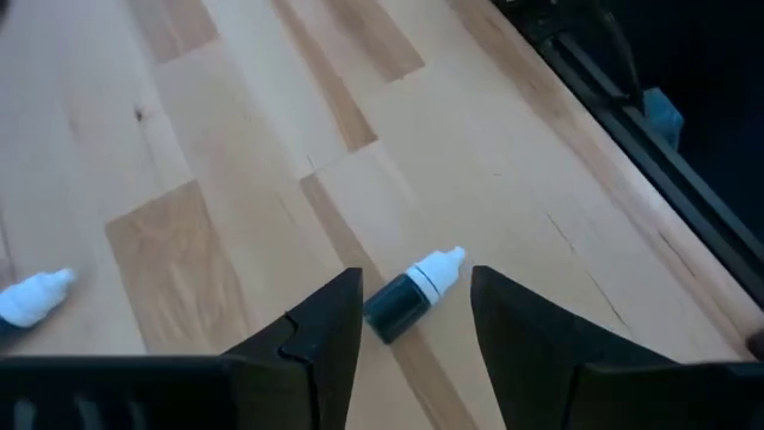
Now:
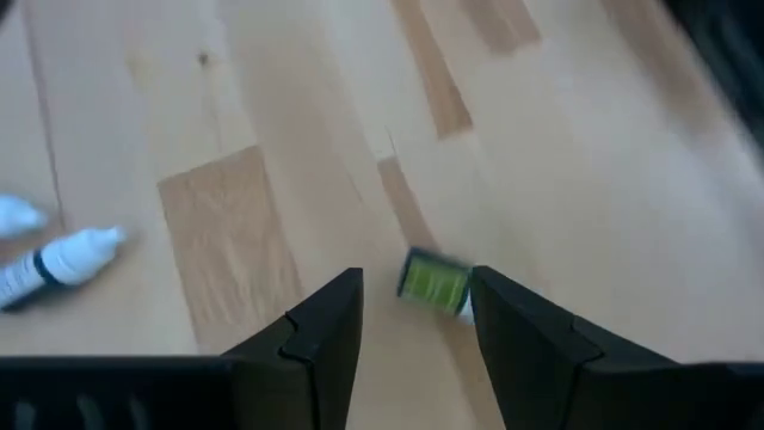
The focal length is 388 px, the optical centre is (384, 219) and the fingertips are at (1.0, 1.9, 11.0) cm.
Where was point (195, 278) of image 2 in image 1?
[144, 303]
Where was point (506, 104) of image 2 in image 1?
[403, 117]
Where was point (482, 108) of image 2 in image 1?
[385, 123]
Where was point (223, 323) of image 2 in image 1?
[174, 339]
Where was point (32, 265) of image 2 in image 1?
out of view
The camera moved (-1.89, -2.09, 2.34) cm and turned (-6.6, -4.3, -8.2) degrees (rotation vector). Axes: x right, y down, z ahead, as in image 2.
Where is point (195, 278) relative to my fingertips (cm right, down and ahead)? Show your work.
In image 1: (144, 303)
Lens distortion: small
Without the rotation = (144, 303) rotated by (6.6, 4.3, 8.2) degrees = (179, 224)
Shift in y = 224 - 278 = -54 px
Pixels from centre = 224 - 219 = 5 px
Depth = (focal length × move down - pixels from centre × move ahead) / shift = (388 × (-2.09) - 5 × 2.34) / (-54) = (-810.92 - 11.7) / (-54) = -822.62 / (-54) = 15.2 cm
Right of the camera = (x - centre x) × depth / focal length = (195 - 384) × 15.2 / 388 = -7.4 cm
Down from the camera = (y - centre y) × depth / focal length = (278 - 219) × 15.2 / 388 = 2.3 cm
Offset = (right, down, depth) - fingertips = (-7.4, 2.3, 15.2) - (1.0, 1.9, 11.0) = (-8.4, 0.4, 4.2) cm
Would closing now pinch that exact spot? no
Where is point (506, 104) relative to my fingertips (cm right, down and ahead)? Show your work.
In image 1: (403, 117)
Lens distortion: small
Without the rotation = (403, 117) rotated by (6.6, 4.3, 8.2) degrees = (452, 73)
Shift in x = 452 - 506 = -54 px
Pixels from centre = 452 - 384 = 68 px
Depth = (focal length × move right - pixels from centre × move ahead) / shift = (388 × (-1.89) - 68 × 2.34) / (-54) = (-733.32 - 159.12) / (-54) = -892.44 / (-54) = 16.5 cm
Right of the camera = (x - centre x) × depth / focal length = (506 - 384) × 16.5 / 388 = 5.2 cm
Down from the camera = (y - centre y) × depth / focal length = (104 - 219) × 16.5 / 388 = -4.9 cm
Offset = (right, down, depth) - fingertips = (5.2, -4.9, 16.5) - (1.0, 1.9, 11.0) = (4.2, -6.8, 5.5) cm
Would closing now pinch that exact spot? no
